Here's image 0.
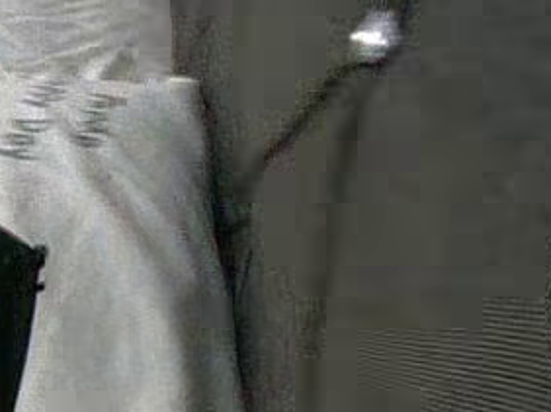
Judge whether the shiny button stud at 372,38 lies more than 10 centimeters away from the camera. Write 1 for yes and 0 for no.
1
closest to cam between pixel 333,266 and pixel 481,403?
It's pixel 481,403.
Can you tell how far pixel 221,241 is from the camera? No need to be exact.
The camera is 48 centimeters from pixel 221,241.
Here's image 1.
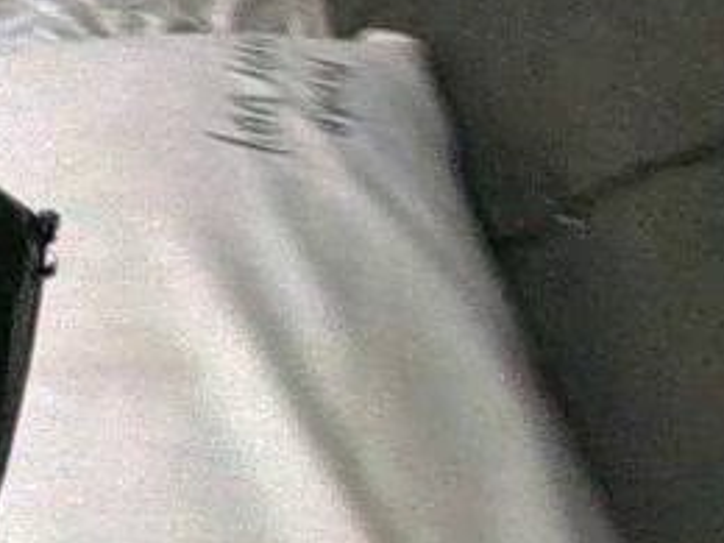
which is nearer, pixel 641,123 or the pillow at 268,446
The pillow at 268,446.
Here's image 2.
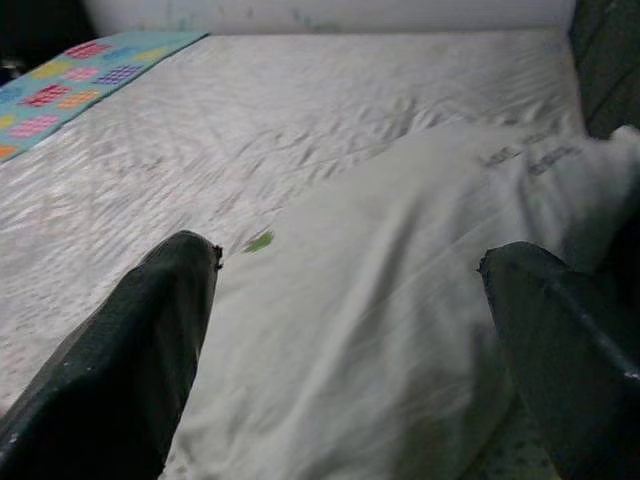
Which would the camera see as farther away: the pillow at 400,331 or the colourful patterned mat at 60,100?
That's the colourful patterned mat.
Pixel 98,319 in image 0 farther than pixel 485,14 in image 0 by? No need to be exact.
Pixel 98,319 in image 0 sits 18 centimeters further back.
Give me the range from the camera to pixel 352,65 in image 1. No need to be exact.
The depth is 59 centimeters.
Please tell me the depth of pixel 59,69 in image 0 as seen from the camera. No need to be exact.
It's 85 centimeters away.
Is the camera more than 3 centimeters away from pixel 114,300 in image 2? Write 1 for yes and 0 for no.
1
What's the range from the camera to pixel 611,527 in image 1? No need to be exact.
About 42 centimeters.
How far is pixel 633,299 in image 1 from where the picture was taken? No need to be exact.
About 42 centimeters.
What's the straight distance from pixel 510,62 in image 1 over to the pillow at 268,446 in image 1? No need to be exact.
It's about 26 centimeters.
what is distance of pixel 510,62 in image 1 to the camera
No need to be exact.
54 centimeters from the camera.
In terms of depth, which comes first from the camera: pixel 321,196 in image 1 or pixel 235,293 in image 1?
Pixel 235,293 in image 1 is closest.
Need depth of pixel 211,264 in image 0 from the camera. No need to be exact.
45 centimeters or so.
